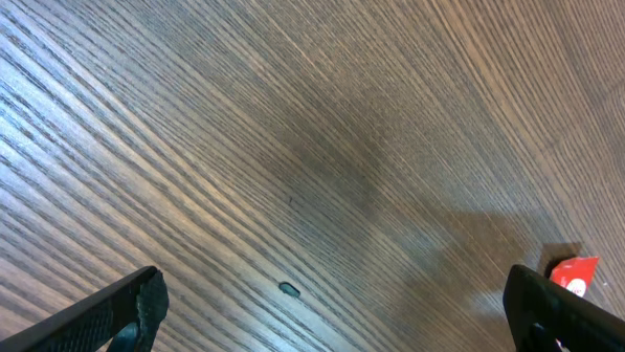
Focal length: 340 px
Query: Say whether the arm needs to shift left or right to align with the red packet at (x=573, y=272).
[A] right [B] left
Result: A
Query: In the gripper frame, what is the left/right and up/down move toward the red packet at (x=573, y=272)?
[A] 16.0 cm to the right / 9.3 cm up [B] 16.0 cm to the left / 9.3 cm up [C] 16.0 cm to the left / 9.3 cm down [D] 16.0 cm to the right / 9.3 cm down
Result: D
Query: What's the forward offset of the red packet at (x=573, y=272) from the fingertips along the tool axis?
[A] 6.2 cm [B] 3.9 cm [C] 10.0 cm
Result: C
